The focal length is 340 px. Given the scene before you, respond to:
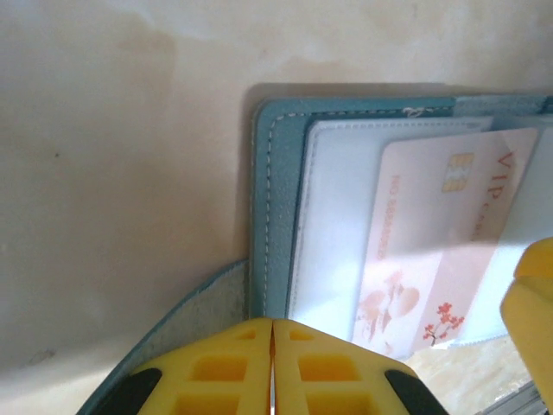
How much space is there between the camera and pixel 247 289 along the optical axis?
0.092m

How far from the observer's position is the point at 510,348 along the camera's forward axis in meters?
0.206

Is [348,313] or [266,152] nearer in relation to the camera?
[266,152]

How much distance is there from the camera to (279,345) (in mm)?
73

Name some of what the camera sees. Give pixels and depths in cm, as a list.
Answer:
- open card holder (281, 173): 7.9 cm

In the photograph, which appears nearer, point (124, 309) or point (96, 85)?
point (96, 85)

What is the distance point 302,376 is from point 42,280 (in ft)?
0.190

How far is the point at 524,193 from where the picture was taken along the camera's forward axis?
11.4 centimetres

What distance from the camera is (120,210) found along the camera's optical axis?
7.2cm

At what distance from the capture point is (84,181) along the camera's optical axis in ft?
0.217

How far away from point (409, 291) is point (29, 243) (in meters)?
0.107

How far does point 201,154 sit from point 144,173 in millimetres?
12

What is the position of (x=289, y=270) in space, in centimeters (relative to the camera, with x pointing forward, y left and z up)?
(9.1, -0.5, -1.6)

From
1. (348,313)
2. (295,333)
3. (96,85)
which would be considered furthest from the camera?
(348,313)

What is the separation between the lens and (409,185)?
9.3cm

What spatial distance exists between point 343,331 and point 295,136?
67 millimetres

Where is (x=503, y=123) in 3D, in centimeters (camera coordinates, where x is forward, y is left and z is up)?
(10.1, -7.0, 2.6)

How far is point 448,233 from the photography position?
10.7cm
